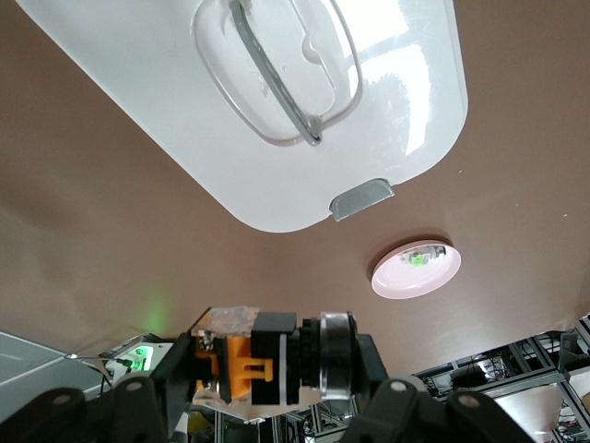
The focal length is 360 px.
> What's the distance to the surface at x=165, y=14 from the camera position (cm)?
22.0
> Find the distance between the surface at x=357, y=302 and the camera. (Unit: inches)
31.6
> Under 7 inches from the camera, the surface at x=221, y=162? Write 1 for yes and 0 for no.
0
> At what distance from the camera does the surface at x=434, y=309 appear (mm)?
882
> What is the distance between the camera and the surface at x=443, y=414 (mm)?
105
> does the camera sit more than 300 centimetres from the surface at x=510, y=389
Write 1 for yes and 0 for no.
0
